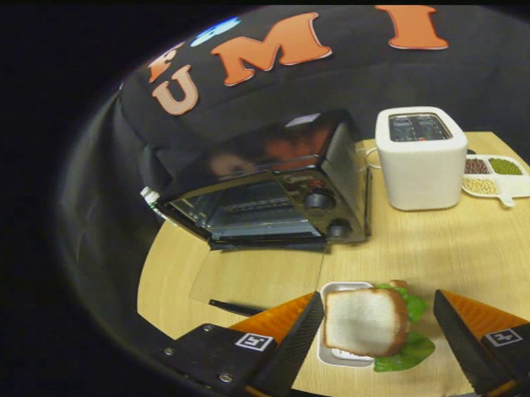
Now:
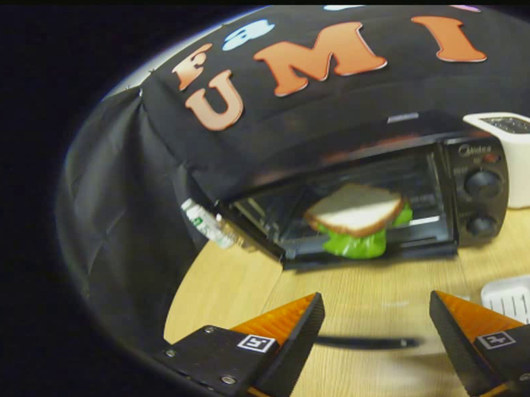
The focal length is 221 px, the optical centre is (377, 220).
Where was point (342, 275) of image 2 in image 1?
[250, 256]
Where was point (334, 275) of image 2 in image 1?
[245, 256]
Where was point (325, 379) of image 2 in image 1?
hidden
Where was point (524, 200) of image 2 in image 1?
[410, 204]
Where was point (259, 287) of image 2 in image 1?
[198, 262]
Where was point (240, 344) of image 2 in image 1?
on the gripper
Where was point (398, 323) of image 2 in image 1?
[277, 300]
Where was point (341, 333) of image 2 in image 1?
[245, 303]
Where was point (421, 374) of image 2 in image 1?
hidden
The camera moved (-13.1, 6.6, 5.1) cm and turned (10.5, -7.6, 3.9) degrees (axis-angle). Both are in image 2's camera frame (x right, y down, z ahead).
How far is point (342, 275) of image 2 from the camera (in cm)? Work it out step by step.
Match in image 1: (250, 256)
Lens distortion: too large to triangulate
Depth ≈ 32.8 cm
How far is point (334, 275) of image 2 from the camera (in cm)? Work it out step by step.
Match in image 1: (245, 256)
Lens distortion: too large to triangulate
Depth ≈ 33.2 cm
